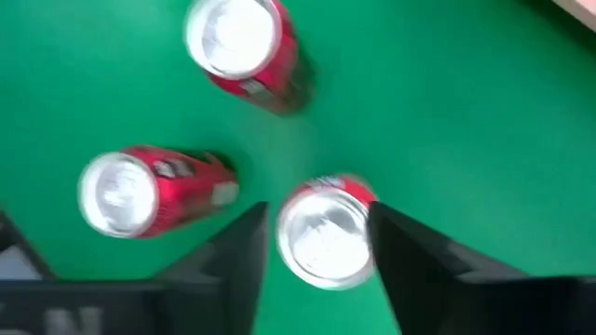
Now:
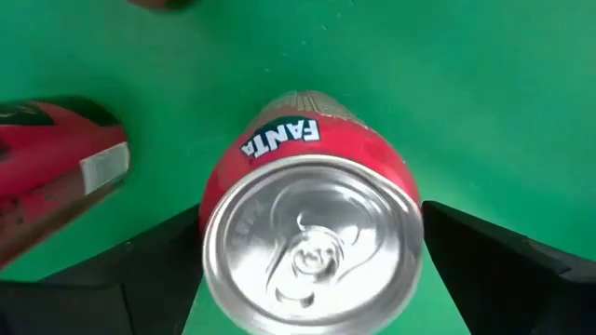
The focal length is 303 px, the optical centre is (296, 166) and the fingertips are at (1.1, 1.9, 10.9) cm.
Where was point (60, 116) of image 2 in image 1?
[214, 161]
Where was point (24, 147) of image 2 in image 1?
[201, 171]
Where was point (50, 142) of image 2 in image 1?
[210, 172]
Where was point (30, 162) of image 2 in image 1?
[201, 179]
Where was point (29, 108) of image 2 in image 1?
[203, 154]
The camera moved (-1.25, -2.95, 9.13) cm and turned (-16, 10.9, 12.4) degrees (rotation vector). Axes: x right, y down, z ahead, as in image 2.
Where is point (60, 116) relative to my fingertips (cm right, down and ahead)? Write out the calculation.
In image 1: (214, 161)
Lens distortion: small
Corrected for the turn = (214, 161) rotated by (16, -10.9, -12.4) degrees = (135, 97)
Parallax in x = 135 − 60 = 75 px
Pixels from centre = 135 − 296 = -161 px
Depth = (focal length × move right − pixels from centre × move ahead) / parallax = (303 × (-1.25) − (-161) × 9.13) / 75 = (-378.75 − (-1469.93)) / 75 = 1091.18 / 75 = 14.5 cm
Right of the camera ≈ -11.5 cm
Down from the camera ≈ -2.4 cm
Offset = (right, down, depth) − fingertips = (-11.5, -2.4, 14.5) − (1.1, 1.9, 10.9) = (-12.6, -4.3, 3.6) cm
Between the fingers? no
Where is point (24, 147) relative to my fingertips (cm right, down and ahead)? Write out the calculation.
In image 1: (201, 171)
Lens distortion: small
Corrected for the turn = (201, 171) rotated by (16, -10.9, -12.4) degrees = (123, 112)
Parallax in x = 123 − 24 = 99 px
Pixels from centre = 123 − 296 = -173 px
Depth = (focal length × move right − pixels from centre × move ahead) / parallax = (303 × (-1.25) − (-173) × 9.13) / 99 = (-378.75 − (-1579.49)) / 99 = 1200.74 / 99 = 12.1 cm
Right of the camera = (x − centre x) × depth / focal length = (24 − 296) × 12.1 / 303 = -10.9 cm
Down from the camera = (y − centre y) × depth / focal length = (147 − 166) × 12.1 / 303 = -0.8 cm
Offset = (right, down, depth) − fingertips = (-10.9, -0.8, 12.1) − (1.1, 1.9, 10.9) = (-12.0, -2.7, 1.2) cm
Between the fingers? no
